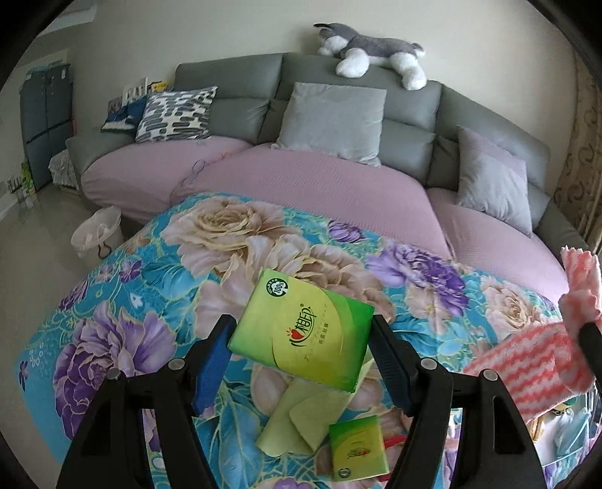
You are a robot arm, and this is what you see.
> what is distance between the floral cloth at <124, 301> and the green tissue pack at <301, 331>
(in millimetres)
The distance is about 280 millimetres.
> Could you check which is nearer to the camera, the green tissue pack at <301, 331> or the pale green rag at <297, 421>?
Going with the green tissue pack.
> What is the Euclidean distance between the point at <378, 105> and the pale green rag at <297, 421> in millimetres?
I get 1017 millimetres.
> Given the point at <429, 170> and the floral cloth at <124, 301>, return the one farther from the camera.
the point at <429, 170>
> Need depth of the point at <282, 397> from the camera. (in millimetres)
Its depth is about 205 millimetres.
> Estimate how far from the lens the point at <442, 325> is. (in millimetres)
The camera is 284 millimetres from the point at <442, 325>.
